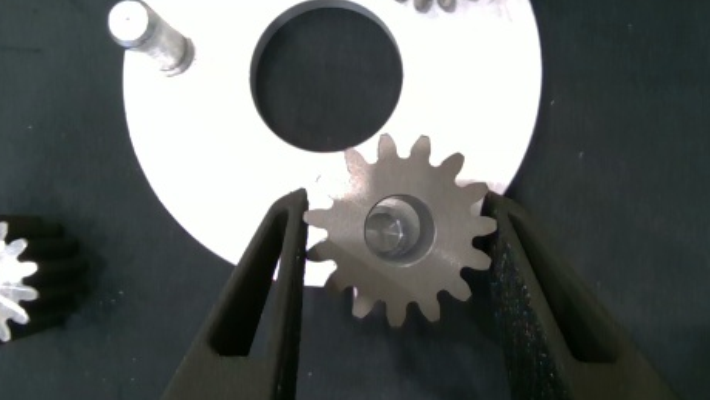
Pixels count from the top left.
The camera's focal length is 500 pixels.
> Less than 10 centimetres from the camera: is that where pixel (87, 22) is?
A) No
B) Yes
A)
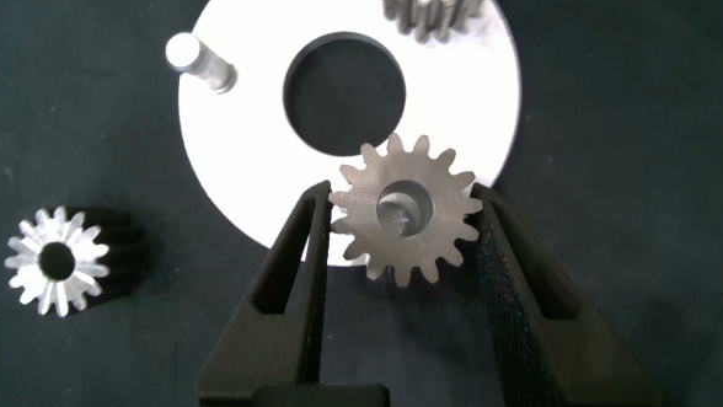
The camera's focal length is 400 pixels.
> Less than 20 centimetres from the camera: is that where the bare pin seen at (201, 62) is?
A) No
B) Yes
B)
